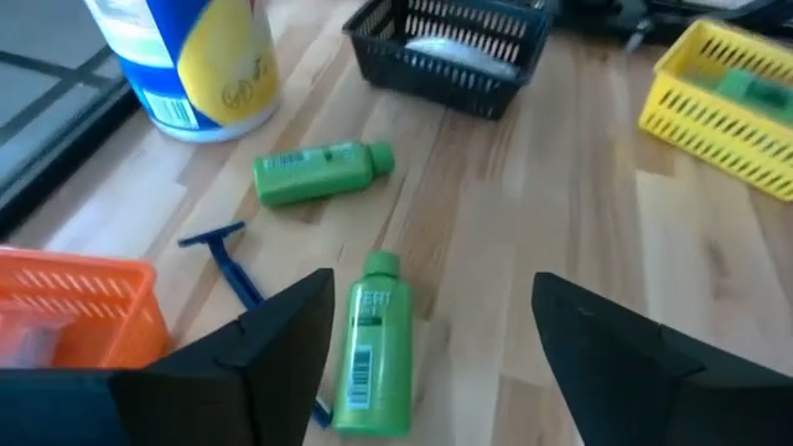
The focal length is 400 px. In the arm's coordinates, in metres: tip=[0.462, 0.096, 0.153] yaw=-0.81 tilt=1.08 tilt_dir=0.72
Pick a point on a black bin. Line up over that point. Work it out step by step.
Black bin: pixel (452, 51)
Where the gripper would land: (405, 420)
Error right in the image ≈ 0.037 m
Error up in the image ≈ 0.264 m
Image right, in the arm's axes = (cos(yaw), sin(yaw)) = (cos(-0.81), sin(-0.81)) = (0.689, -0.724)
Image up, in the arm's axes = (-sin(yaw), cos(yaw)) = (0.724, 0.689)
Move = error right × image right + error up × image up = 0.037 × (0.689, -0.724) + 0.264 × (0.724, 0.689) = (0.217, 0.155) m
Target = tip + move = (0.462, 0.096) + (0.217, 0.155) = (0.679, 0.251) m
Length of the move = √(0.217² + 0.155²) = 0.267 m
Lined up before moving (within 0.02 m)? 0.267 ≥ 0.02, so no
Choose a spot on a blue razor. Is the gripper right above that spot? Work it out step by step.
Blue razor: pixel (229, 262)
Where the gripper would land: (405, 420)
Error right in the image ≈ -0.109 m
Error up in the image ≈ 0.091 m
Image right, in the arm's axes = (cos(yaw), sin(yaw)) = (cos(-0.81), sin(-0.81)) = (0.689, -0.724)
Image up, in the arm's axes = (-sin(yaw), cos(yaw)) = (0.724, 0.689)
Move = error right × image right + error up × image up = -0.109 × (0.689, -0.724) + 0.091 × (0.724, 0.689) = (-0.009, 0.142) m
Target = tip + move = (0.462, 0.096) + (-0.009, 0.142) = (0.453, 0.238) m
Length of the move = √((-0.009)² + 0.142²) = 0.142 m
Lined up (within 0.02 m)? 0.142 ≥ 0.02, so no
